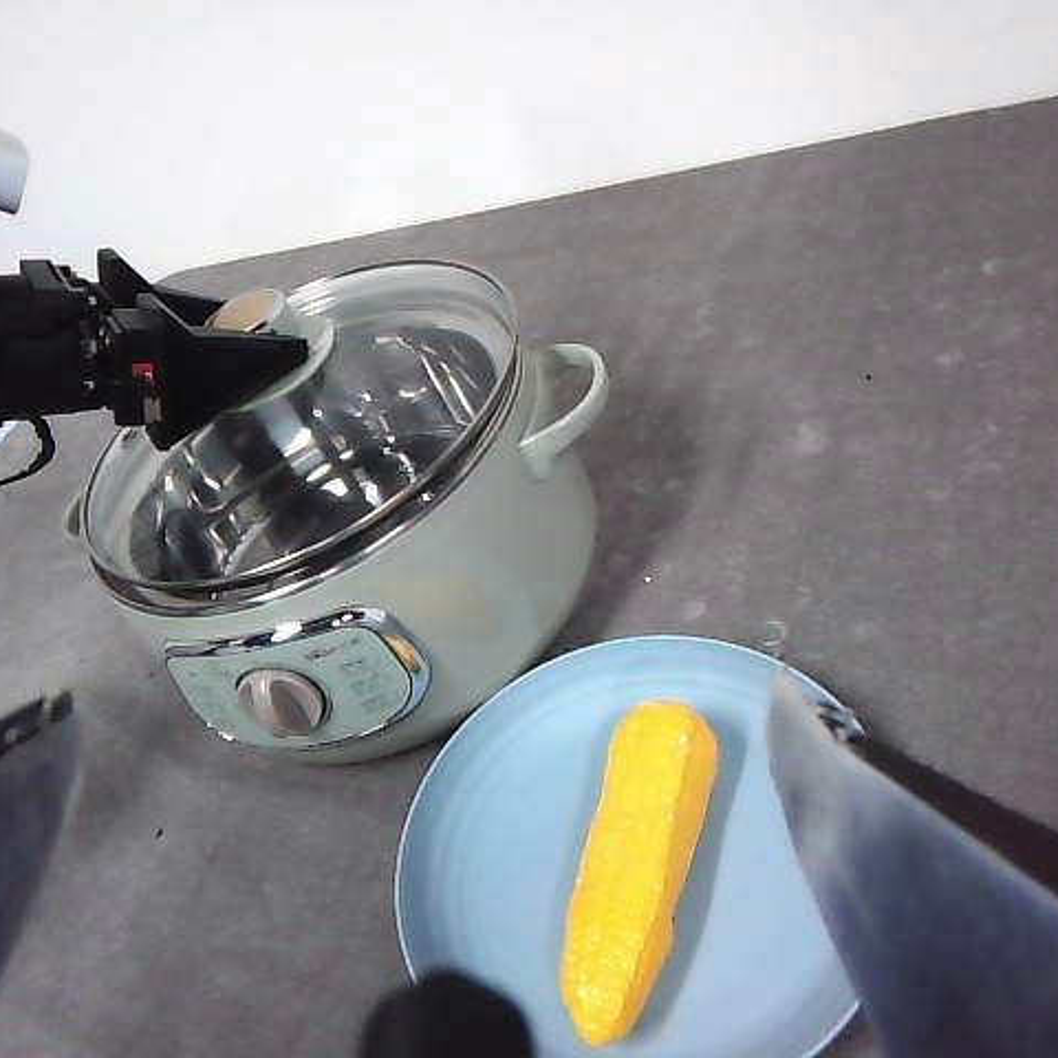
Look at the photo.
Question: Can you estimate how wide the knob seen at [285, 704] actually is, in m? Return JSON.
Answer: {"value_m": 0.040}

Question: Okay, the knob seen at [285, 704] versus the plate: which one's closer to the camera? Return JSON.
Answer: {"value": "plate"}

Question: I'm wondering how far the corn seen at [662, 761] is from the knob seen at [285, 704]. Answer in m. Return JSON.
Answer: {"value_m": 0.162}

